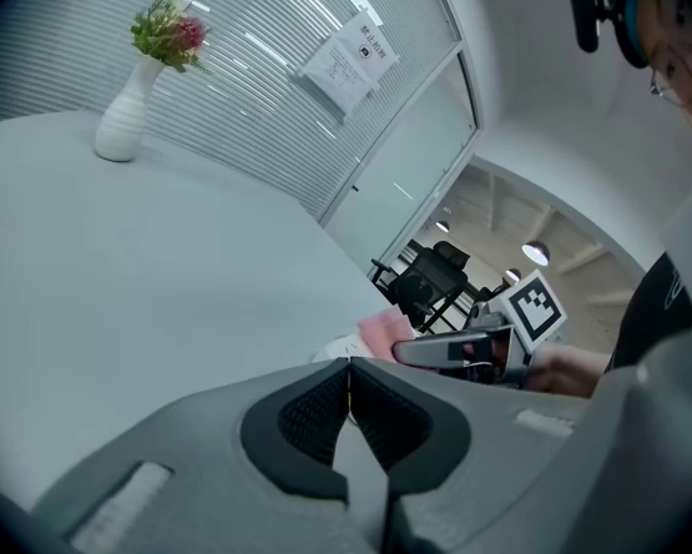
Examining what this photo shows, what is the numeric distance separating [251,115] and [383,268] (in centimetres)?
142.1

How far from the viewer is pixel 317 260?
417 millimetres

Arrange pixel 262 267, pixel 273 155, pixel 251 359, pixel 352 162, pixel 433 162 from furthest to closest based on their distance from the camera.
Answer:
pixel 433 162
pixel 352 162
pixel 273 155
pixel 262 267
pixel 251 359

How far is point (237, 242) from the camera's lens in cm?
27.5

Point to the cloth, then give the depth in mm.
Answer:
(387, 325), 223 mm

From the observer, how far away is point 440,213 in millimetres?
4913

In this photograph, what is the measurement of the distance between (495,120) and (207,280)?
112.34 inches

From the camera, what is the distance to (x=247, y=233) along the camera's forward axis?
12.42 inches

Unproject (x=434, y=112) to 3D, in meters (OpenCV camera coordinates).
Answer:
(0.703, -1.308, 1.108)

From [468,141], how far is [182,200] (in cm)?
235.8

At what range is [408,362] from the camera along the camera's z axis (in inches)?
7.80

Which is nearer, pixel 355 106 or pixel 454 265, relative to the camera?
pixel 355 106

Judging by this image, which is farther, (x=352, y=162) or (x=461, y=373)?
(x=352, y=162)

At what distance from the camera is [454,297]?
150.4 centimetres

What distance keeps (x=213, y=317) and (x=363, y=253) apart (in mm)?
1678

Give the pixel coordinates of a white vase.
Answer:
(122, 124)

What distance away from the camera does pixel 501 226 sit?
3.852 metres

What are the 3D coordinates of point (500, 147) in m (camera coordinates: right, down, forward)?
(1.676, -1.384, 1.415)

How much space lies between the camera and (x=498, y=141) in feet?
4.691
